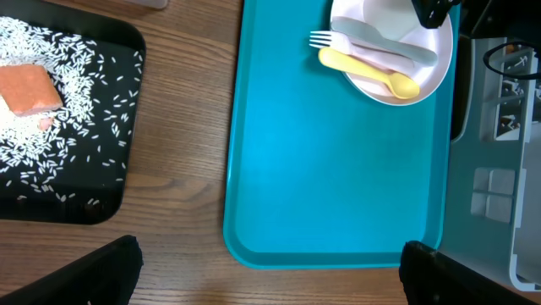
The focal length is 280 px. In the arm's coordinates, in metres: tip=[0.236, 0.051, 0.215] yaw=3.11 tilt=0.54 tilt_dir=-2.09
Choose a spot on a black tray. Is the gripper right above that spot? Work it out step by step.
Black tray: pixel (87, 180)
Spot straight below the gripper: (216, 184)
Offset right in the image: about -0.128 m
Offset up in the image: about 0.005 m
Image right, in the arm's axes = (cos(yaw), sin(yaw)) = (cos(3.11), sin(3.11)) = (-1.000, 0.032)
Image up, in the arm's axes = (-sin(yaw), cos(yaw)) = (-0.032, -1.000)
Move = offset right * image right + offset up * image up = -0.128 * (-1.000, 0.032) + 0.005 * (-0.032, -1.000) = (0.128, -0.009) m
New position = tip + move = (0.236, 0.051) + (0.128, -0.009) = (0.364, 0.042) m
Length of the move = sqrt(0.128^2 + (-0.009)^2) = 0.128 m
Lined up (within 0.02 m)? 0.128 >= 0.02, so no
